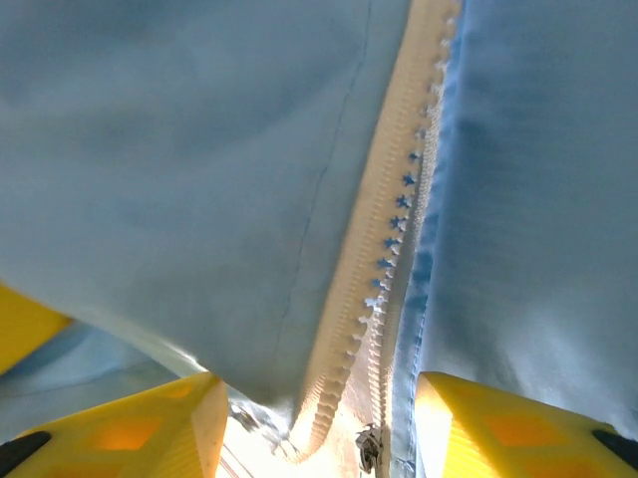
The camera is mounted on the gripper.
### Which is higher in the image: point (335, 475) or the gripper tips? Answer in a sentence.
The gripper tips are higher in the image.

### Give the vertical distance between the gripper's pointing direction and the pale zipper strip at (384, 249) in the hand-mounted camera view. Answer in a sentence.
You need 3.2 cm up.

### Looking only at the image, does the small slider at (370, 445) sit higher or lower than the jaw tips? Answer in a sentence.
The small slider at (370, 445) is lower in the image.

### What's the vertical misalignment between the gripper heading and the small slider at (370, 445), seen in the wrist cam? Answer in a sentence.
Move 5.4 cm down.

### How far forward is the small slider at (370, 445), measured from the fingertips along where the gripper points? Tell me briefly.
Still 2.6 cm.

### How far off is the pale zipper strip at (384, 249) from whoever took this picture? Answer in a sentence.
I'd estimate 8.9 cm.

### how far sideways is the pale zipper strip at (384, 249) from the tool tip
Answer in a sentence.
It comes to 1.4 cm to the right.

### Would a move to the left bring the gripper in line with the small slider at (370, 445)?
no

